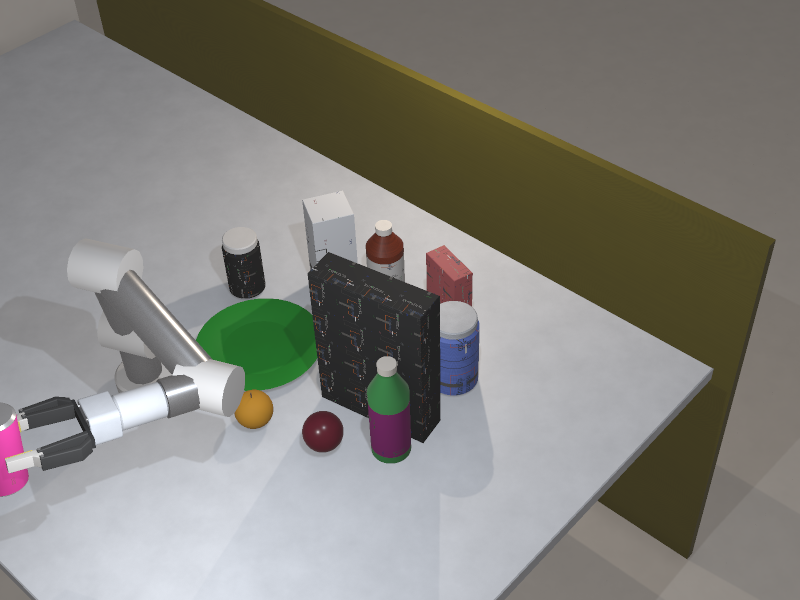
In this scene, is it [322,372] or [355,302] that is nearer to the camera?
[355,302]

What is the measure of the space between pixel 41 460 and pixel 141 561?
0.835 feet

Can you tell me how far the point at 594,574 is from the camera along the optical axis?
7.870 ft

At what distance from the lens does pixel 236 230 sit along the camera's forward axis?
2.02 meters

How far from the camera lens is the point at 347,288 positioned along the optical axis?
5.485 ft

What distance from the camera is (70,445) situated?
1.55m

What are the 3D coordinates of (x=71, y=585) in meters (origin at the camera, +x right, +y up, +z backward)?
(-0.482, -0.419, -1.647)

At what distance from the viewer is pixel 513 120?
2068mm

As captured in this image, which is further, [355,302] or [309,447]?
[309,447]

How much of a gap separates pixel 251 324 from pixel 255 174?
449mm

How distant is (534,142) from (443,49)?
1980 millimetres

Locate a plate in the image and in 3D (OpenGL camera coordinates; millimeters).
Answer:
(262, 341), at (-244, -74, -1990)

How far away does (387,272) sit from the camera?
2009mm

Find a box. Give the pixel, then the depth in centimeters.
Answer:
(373, 331), 170.1 centimeters

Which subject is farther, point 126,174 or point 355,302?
point 126,174

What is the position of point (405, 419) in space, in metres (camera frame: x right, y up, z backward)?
(0.008, -0.185, -1.734)

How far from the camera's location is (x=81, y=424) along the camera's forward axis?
158.7 centimetres

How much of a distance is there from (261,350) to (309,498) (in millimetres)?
333

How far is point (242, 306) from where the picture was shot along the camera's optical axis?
204.2 centimetres
